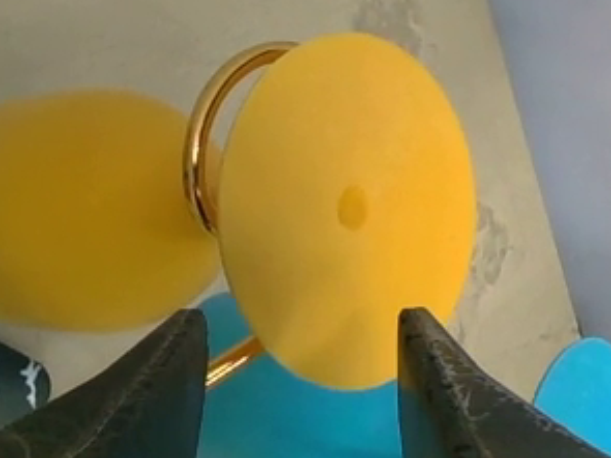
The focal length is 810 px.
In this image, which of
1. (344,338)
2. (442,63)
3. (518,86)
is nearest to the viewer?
(344,338)

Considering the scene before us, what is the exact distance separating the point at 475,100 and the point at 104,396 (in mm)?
637

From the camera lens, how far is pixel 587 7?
692mm

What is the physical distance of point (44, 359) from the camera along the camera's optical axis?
0.433 metres

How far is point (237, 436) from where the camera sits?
30.1 cm

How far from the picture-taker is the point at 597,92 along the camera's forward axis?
0.717m

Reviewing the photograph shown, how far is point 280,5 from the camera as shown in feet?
1.802

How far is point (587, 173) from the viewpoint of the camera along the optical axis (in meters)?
0.757

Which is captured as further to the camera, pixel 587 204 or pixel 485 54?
pixel 587 204

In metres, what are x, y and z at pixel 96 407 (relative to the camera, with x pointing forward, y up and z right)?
(0.098, -0.021, -0.025)

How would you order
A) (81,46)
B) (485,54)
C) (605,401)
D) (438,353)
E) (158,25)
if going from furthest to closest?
(485,54) → (158,25) → (81,46) → (605,401) → (438,353)

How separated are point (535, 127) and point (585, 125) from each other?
0.171 feet

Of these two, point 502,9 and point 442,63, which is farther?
point 502,9

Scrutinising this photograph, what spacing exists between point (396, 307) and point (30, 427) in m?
0.094

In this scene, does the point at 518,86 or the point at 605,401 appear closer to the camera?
the point at 605,401

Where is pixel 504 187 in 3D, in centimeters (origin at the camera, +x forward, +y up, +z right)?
(72.1, 3.8, 18.0)

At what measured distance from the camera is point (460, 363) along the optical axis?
11.3 cm

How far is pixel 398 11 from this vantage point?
63.1 centimetres

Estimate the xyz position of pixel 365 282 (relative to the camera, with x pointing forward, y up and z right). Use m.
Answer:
(0.167, -0.011, 0.013)

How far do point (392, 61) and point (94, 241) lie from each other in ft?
0.309

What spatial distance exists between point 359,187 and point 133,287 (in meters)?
0.080

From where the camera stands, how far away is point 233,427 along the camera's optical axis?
0.302 meters

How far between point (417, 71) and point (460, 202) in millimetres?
31
